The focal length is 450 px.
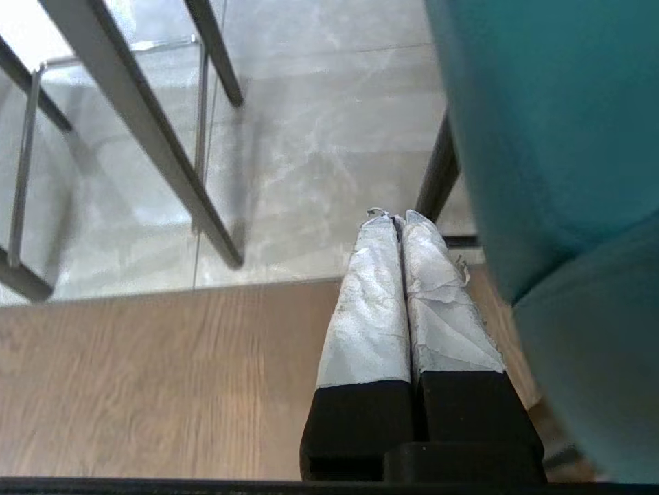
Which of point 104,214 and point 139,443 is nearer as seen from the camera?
point 139,443

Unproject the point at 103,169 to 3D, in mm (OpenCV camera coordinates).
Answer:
(-479, -166, 972)

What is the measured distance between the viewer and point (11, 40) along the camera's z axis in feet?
3.978

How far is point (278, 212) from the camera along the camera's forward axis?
0.888m

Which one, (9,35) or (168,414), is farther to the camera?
(9,35)

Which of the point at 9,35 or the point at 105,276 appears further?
the point at 9,35

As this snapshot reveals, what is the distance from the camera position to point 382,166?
3.025ft

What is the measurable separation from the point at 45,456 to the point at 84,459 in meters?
0.062

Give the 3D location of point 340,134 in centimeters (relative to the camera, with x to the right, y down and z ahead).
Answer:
(2.6, -24.6, 97.3)

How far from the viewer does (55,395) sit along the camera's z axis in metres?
0.748

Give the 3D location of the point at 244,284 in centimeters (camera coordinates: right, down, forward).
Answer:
(-15.4, 6.6, 81.7)

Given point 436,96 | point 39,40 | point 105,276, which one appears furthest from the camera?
point 39,40

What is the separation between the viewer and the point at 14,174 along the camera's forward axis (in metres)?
0.989

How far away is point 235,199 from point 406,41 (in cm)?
59.5

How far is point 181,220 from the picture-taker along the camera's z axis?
2.937 ft

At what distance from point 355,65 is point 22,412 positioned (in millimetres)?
960

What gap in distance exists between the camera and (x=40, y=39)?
121.1 centimetres

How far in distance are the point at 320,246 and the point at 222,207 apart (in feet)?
0.722

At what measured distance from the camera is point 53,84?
1.109 metres

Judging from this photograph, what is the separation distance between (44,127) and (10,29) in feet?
1.376

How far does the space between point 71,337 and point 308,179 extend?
1.704ft

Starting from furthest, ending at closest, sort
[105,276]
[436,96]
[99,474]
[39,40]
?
[39,40] → [436,96] → [105,276] → [99,474]

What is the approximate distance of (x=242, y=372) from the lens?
0.741 m
